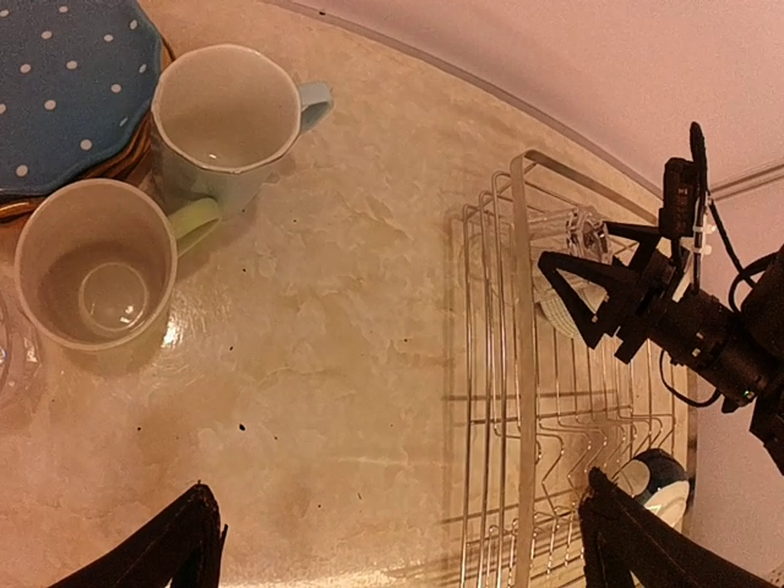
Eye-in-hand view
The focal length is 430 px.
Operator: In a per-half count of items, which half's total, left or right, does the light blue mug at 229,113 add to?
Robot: left
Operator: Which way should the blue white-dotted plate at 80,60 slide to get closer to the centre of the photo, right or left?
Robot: right
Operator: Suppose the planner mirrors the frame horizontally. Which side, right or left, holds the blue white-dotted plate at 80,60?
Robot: right
